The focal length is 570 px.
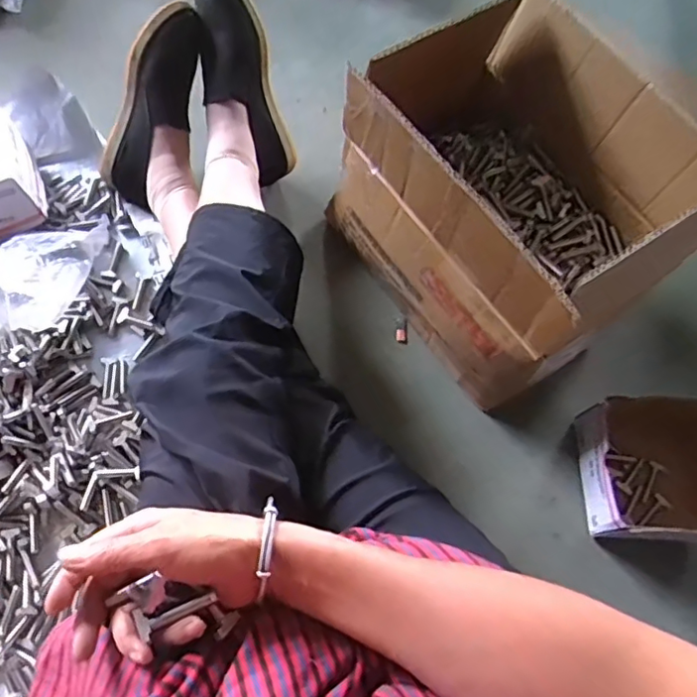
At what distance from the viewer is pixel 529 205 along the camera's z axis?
0.711 metres

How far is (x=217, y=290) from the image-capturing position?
21.15 inches

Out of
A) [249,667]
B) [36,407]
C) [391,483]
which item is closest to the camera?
[249,667]

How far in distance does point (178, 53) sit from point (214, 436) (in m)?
0.534

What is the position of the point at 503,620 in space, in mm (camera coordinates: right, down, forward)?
(81, 145, 308)

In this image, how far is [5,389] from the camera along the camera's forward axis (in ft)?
2.098

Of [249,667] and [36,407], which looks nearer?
[249,667]

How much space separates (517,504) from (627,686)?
40.9 cm

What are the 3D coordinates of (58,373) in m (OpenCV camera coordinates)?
(-0.357, 0.031, 0.671)

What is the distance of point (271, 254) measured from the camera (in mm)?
599

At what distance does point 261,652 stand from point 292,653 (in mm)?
19

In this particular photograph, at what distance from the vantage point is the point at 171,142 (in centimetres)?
72.0

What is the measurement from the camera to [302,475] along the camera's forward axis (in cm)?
47.8

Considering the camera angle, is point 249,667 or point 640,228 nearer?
point 249,667

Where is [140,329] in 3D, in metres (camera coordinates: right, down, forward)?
(-0.270, -0.024, 0.719)

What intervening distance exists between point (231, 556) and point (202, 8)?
0.649 meters

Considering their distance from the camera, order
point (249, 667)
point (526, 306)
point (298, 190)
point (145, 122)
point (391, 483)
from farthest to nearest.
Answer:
point (298, 190)
point (145, 122)
point (526, 306)
point (391, 483)
point (249, 667)

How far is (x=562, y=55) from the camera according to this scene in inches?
25.60

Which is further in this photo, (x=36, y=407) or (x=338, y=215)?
(x=338, y=215)

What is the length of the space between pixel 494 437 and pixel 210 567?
1.542 feet

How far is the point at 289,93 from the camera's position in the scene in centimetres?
91.8

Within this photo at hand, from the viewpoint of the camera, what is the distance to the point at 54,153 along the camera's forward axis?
803 millimetres

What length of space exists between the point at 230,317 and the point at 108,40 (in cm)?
68.5
